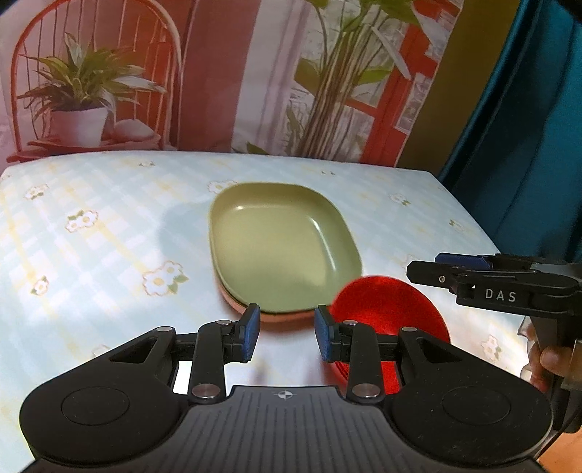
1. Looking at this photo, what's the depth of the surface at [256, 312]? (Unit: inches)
5.1
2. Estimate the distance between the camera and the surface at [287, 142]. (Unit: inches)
21.2
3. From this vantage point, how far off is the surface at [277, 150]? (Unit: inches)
21.6
